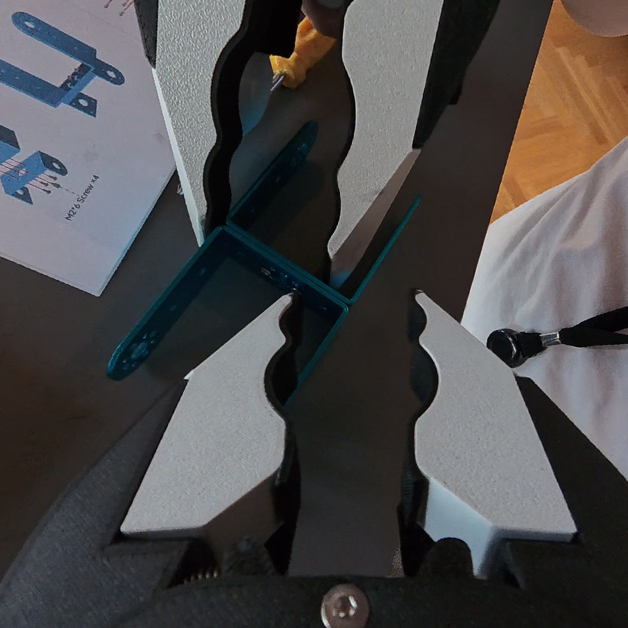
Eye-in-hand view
(1) Need depth of the printed instruction sheet at <10, 87> from the camera.
[A] 9.9 inches [B] 7.0 inches
Solution: B
(2) How far is the spot at <491, 105> from where the picture was taken?
[A] 8.3 inches [B] 5.8 inches
Solution: A
(3) How much more distant than the spot at <201, 135> is the spot at <564, 35>?
[A] 69.0 inches [B] 330.3 inches [C] 150.9 inches
Solution: A
(4) hey which is further back, the spot at <497, 30> or the spot at <56, 283>
[A] the spot at <497, 30> [B] the spot at <56, 283>
Solution: A
(5) Which one is farther, camera-wise: the spot at <560, 419> or the spot at <227, 188>?
[A] the spot at <560, 419> [B] the spot at <227, 188>
Solution: B
(6) What is the distance between the spot at <56, 283> and the printed instruction sheet at <10, 87>, measured point to point?
[A] 1.6 inches [B] 0.8 inches [C] 3.3 inches
Solution: C
